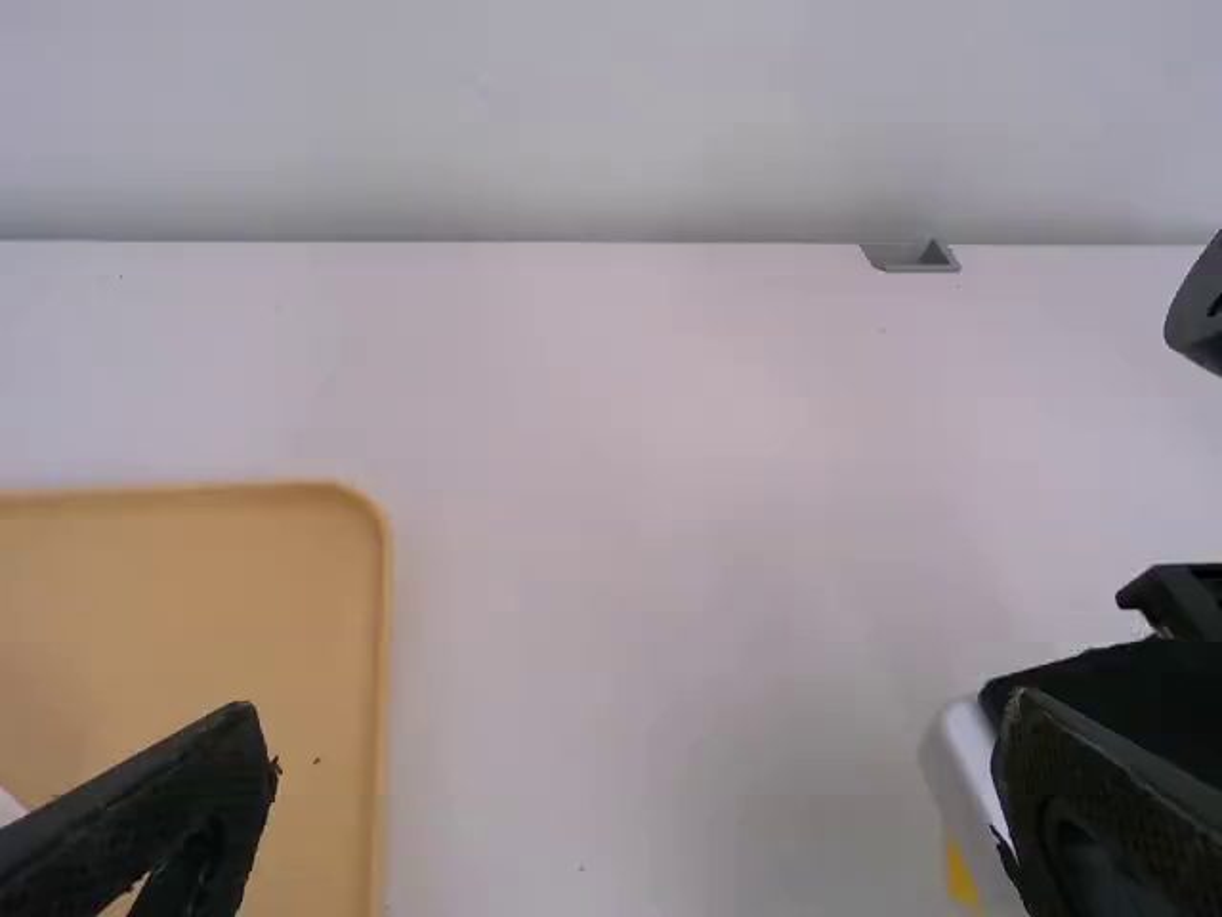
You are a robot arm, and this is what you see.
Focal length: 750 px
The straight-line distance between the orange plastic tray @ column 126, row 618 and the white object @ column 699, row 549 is 22.7 centimeters.
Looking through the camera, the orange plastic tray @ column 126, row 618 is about 27.5 centimeters away.
